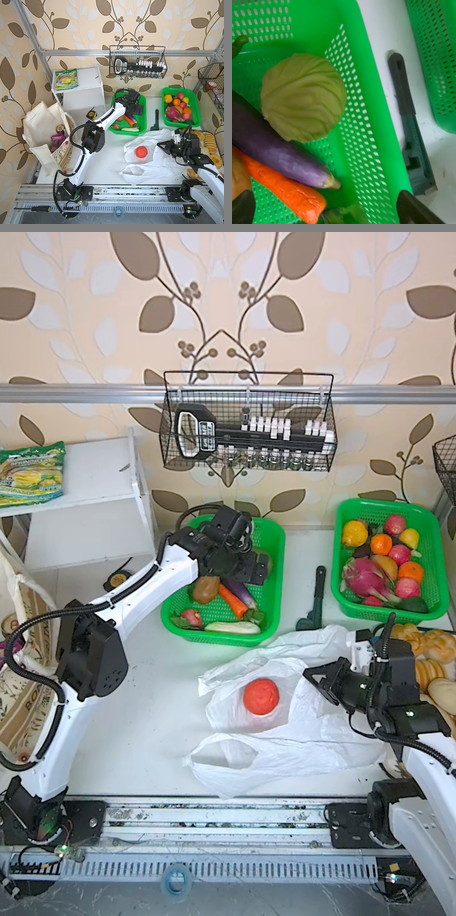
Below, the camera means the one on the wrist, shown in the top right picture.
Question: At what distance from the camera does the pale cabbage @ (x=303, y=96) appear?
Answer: 0.135 metres

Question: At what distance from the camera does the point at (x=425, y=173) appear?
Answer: 0.246 metres

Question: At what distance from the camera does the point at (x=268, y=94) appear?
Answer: 0.139 metres

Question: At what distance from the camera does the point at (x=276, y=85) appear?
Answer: 0.139 metres

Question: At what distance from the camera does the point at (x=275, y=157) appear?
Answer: 0.159 metres

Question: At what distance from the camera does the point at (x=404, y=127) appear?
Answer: 0.264 metres

